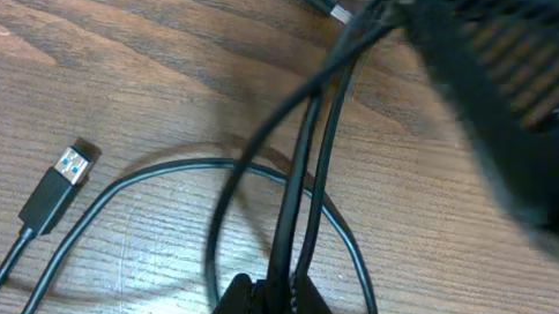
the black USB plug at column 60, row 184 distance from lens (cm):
17
